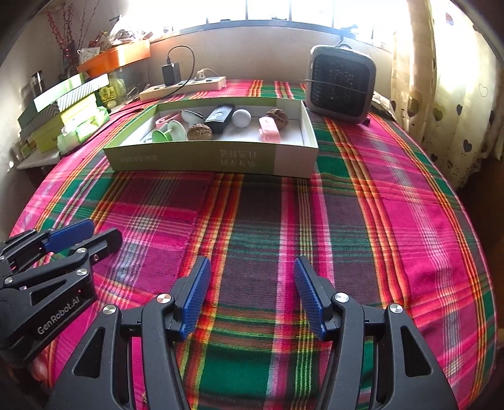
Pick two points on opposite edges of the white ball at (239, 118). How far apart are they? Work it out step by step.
Real size ≈ 2.6 cm
Endpoints: (231, 118), (251, 118)
Size in pixels = 251 − 231 = 20 px
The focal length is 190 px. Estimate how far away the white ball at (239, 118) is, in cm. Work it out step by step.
Depth = focal length × real size ÷ size in pixels = 190 × 2.6 ÷ 20 = 24.7 cm
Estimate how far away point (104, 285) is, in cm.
11.0
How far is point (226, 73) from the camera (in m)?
0.534
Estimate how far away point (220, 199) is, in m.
0.165
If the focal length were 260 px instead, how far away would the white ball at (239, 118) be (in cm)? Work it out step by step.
Depth = focal length × real size ÷ size in pixels = 260 × 2.6 ÷ 20 = 33.8 cm
